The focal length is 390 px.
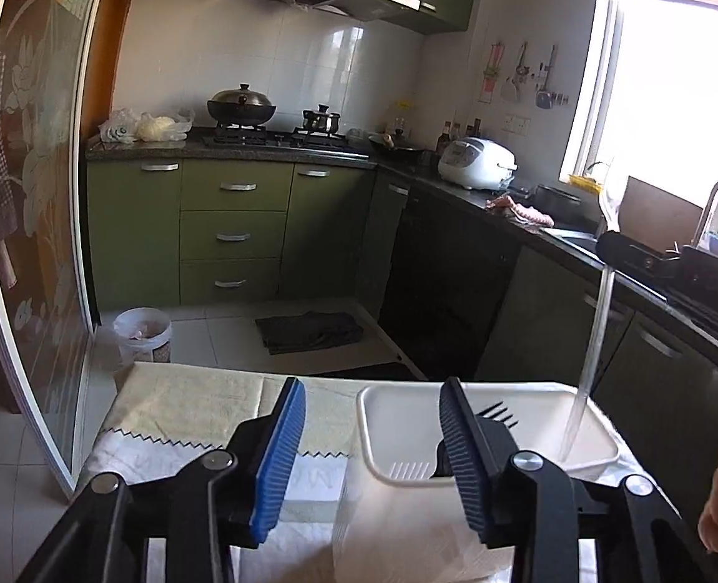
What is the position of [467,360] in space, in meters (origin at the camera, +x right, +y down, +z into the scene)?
(0.371, 0.237, 1.272)

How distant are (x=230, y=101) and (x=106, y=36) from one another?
70.4 centimetres

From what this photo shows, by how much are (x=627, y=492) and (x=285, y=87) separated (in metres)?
2.136

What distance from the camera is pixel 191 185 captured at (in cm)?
136.5

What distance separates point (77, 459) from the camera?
0.838 m

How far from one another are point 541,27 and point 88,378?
247.0cm

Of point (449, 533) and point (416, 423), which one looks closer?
point (449, 533)

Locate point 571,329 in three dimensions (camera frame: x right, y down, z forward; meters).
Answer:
(0.558, 0.100, 0.898)

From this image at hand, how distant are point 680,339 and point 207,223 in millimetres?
1621

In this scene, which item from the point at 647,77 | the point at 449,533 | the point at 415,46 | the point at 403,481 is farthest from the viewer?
the point at 415,46

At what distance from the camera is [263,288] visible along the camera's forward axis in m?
1.750

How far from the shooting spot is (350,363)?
5.303ft

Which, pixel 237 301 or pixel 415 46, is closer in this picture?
pixel 237 301

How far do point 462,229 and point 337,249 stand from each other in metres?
0.730

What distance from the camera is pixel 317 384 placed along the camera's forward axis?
413 mm

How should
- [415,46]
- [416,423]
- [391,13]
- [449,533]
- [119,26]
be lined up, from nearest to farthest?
[449,533]
[416,423]
[119,26]
[391,13]
[415,46]

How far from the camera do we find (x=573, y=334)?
2.926 ft

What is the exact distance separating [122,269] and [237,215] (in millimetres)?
551

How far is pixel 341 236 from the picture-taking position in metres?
1.792

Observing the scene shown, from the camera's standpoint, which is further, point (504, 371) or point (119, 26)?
point (119, 26)

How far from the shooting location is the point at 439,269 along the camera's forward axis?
1.361 meters

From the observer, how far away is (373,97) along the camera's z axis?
2.056m

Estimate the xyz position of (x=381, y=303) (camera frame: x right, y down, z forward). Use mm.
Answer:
(101, 52, 1749)
